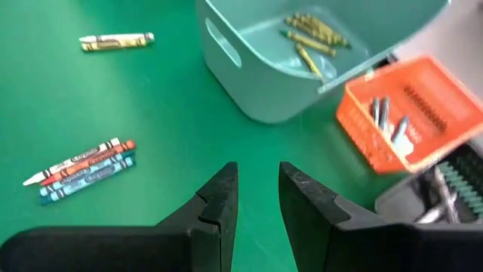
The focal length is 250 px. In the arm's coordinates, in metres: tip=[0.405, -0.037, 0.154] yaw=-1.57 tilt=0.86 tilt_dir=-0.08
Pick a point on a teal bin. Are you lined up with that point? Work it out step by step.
Teal bin: at (257, 66)
Spot straight below the gripper: (237, 227)
Offset right in the image ~ 0.008 m
Offset up in the image ~ 0.112 m
Image right, in the arm's axes = (cos(yaw), sin(yaw)) = (cos(-1.57), sin(-1.57)) = (0.001, -1.000)
Image up, in the arm's axes = (-sin(yaw), cos(yaw)) = (1.000, 0.001)
Move = offset right * image right + offset up * image up = 0.008 * (0.001, -1.000) + 0.112 * (1.000, 0.001) = (0.112, -0.008) m
New position = tip + move = (0.405, -0.037) + (0.112, -0.008) = (0.517, -0.045) m
Length of the move = sqrt(0.112**2 + (-0.008)**2) = 0.112 m
Lined up (within 0.02 m)? 0.112 >= 0.02, so no
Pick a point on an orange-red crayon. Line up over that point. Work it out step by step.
Orange-red crayon: at (126, 146)
Spot straight below the gripper: (237, 227)
Offset right in the image ~ -0.122 m
Offset up in the image ~ 0.079 m
Image right, in the arm's axes = (cos(yaw), sin(yaw)) = (cos(-1.57), sin(-1.57)) = (0.001, -1.000)
Image up, in the arm's axes = (-sin(yaw), cos(yaw)) = (1.000, 0.001)
Move = offset right * image right + offset up * image up = -0.122 * (0.001, -1.000) + 0.079 * (1.000, 0.001) = (0.079, 0.122) m
New position = tip + move = (0.405, -0.037) + (0.079, 0.122) = (0.484, 0.085) m
Length of the move = sqrt(0.079**2 + 0.122**2) = 0.145 m
Already lined up (within 0.02 m)? 0.145 >= 0.02, so no
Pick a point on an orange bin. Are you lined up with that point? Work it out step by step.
Orange bin: at (430, 97)
Spot straight below the gripper: (237, 227)
Offset right in the image ~ 0.261 m
Offset up in the image ~ 0.166 m
Image right, in the arm's axes = (cos(yaw), sin(yaw)) = (cos(-1.57), sin(-1.57)) = (0.001, -1.000)
Image up, in the arm's axes = (-sin(yaw), cos(yaw)) = (1.000, 0.001)
Move = offset right * image right + offset up * image up = 0.261 * (0.001, -1.000) + 0.166 * (1.000, 0.001) = (0.166, -0.261) m
New position = tip + move = (0.405, -0.037) + (0.166, -0.261) = (0.571, -0.298) m
Length of the move = sqrt(0.166**2 + (-0.261)**2) = 0.309 m
Lined up (within 0.02 m)? 0.309 >= 0.02, so no
